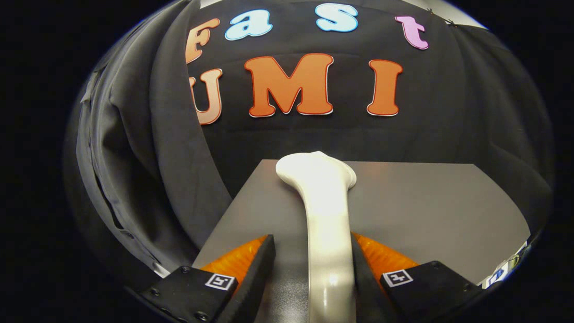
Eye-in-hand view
The depth of the point at column 185, row 125 is 152 mm.
From the viewpoint of this photo, the point at column 214, row 265 is 82 mm away.
The distance between the lens and the point at column 165, row 165 is 133 mm.
